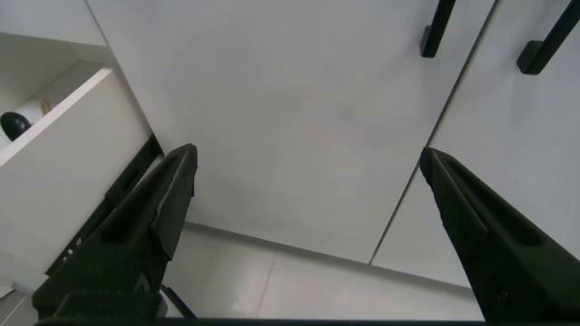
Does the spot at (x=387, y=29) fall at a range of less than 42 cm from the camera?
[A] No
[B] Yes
[B]
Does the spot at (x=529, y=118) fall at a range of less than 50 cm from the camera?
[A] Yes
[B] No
[A]
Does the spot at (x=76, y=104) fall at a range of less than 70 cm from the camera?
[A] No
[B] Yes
[B]
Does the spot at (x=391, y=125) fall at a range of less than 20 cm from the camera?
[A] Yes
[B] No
[B]
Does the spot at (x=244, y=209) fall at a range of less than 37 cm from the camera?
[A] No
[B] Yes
[A]
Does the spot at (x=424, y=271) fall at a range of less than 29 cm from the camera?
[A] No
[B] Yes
[A]
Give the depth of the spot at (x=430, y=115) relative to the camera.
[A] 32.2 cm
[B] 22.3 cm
[A]
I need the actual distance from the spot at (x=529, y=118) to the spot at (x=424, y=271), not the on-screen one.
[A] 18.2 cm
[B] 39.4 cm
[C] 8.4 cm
[B]
